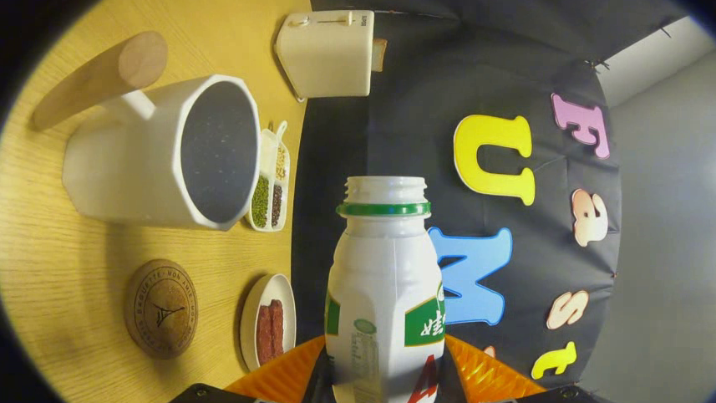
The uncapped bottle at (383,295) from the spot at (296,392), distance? Approximately 2 inches
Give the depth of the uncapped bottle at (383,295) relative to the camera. Approximately 4 inches
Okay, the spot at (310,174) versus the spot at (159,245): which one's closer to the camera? The spot at (159,245)
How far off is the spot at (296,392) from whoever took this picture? Approximately 3 inches
